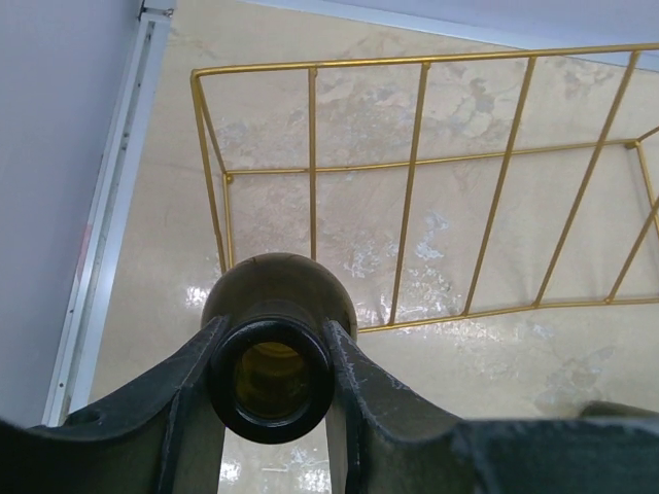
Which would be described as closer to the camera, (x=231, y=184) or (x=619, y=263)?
(x=231, y=184)

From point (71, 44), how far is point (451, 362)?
52.9 cm

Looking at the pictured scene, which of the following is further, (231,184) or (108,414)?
(231,184)

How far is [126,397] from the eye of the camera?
0.246 ft

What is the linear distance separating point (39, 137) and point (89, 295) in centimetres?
17.8

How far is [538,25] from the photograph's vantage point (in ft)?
1.942

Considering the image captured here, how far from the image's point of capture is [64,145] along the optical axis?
17.64 inches

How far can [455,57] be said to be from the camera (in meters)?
0.332

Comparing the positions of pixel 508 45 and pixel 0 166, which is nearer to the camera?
pixel 0 166

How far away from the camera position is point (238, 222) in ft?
1.648

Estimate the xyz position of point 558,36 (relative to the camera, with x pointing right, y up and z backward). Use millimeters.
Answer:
(300, 277, -600)

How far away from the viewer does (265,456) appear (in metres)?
0.044

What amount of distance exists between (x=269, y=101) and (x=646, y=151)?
478mm

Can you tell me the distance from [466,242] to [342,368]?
1.520 ft

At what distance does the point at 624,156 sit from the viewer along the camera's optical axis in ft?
1.889

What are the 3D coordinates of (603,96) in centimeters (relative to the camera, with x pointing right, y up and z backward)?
(35.1, 19.4, -58.9)

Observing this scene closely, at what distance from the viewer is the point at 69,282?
485 mm

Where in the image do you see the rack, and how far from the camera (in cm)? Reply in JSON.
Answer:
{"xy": [464, 175], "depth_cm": 54.6}
